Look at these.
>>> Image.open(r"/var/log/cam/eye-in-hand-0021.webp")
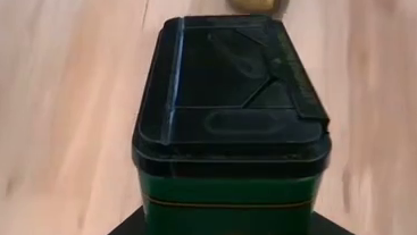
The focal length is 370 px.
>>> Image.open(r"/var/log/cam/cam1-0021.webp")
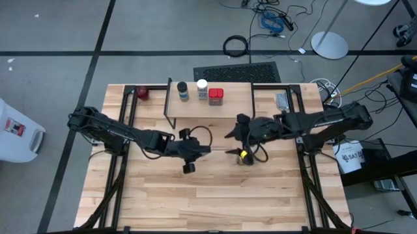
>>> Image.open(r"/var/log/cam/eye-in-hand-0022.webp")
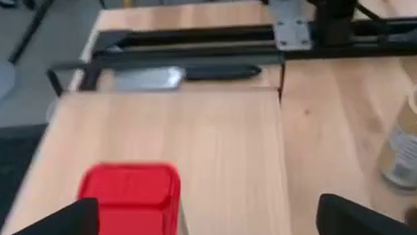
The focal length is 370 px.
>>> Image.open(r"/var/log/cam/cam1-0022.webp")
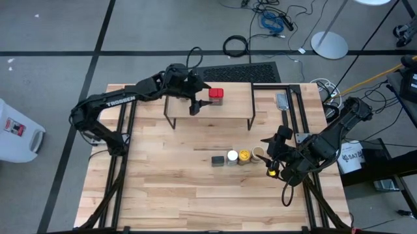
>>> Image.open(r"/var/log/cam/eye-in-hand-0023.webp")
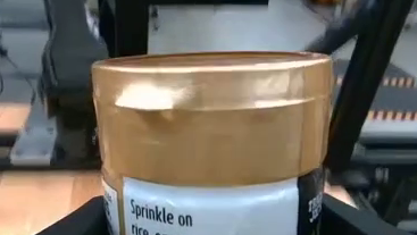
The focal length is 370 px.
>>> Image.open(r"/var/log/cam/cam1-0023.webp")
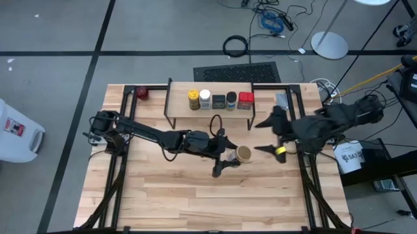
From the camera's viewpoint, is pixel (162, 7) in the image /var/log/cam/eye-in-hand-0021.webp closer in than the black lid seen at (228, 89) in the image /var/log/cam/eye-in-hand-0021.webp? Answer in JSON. {"answer": false}
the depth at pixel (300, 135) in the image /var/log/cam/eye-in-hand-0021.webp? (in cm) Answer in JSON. {"answer_cm": 5.9}
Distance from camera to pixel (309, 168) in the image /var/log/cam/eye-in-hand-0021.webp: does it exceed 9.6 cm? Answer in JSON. {"answer": false}
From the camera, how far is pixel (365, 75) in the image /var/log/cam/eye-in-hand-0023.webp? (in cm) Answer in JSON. {"answer_cm": 48.6}
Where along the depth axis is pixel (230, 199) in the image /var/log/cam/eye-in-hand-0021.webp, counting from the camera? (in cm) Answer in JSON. {"answer_cm": 6.0}
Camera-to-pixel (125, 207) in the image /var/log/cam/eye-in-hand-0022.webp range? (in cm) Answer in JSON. {"answer_cm": 15.8}
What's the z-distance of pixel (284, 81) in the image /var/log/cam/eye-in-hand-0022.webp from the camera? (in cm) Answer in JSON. {"answer_cm": 56.7}
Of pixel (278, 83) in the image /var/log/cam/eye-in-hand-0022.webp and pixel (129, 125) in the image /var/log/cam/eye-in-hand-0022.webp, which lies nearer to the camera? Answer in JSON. {"answer": "pixel (129, 125) in the image /var/log/cam/eye-in-hand-0022.webp"}
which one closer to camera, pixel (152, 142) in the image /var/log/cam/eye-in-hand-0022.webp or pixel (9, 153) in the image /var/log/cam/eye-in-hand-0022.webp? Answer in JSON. {"answer": "pixel (152, 142) in the image /var/log/cam/eye-in-hand-0022.webp"}
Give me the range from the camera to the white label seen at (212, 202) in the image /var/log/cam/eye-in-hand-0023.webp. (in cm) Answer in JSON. {"answer_cm": 7.5}
